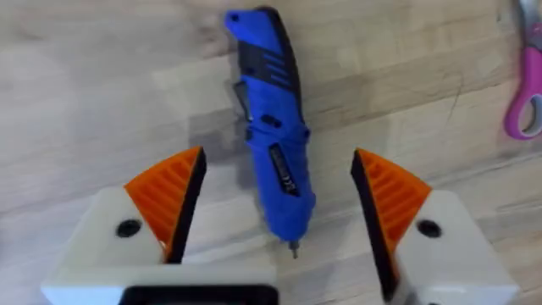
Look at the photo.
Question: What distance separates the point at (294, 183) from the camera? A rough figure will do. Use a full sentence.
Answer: The camera's distance to the point at (294, 183) comes out to 258 millimeters.

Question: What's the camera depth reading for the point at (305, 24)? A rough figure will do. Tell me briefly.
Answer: The depth at the point at (305, 24) is 272 millimeters.

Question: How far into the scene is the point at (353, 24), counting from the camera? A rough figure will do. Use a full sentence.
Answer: The camera sees the point at (353, 24) at a depth of 277 millimeters.

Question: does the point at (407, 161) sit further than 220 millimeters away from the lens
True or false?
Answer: true

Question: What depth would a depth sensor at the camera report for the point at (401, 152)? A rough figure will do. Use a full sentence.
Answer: The camera's distance to the point at (401, 152) comes out to 307 millimeters.

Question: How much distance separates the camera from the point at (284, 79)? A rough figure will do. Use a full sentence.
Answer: From the viewpoint of this photo, the point at (284, 79) is 249 millimeters away.

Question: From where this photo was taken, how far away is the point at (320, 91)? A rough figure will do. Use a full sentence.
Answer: The image puts the point at (320, 91) at a depth of 285 millimeters.

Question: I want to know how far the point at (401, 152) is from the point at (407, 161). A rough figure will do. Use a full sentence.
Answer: Between the point at (401, 152) and the point at (407, 161), the distance is 12 millimeters.

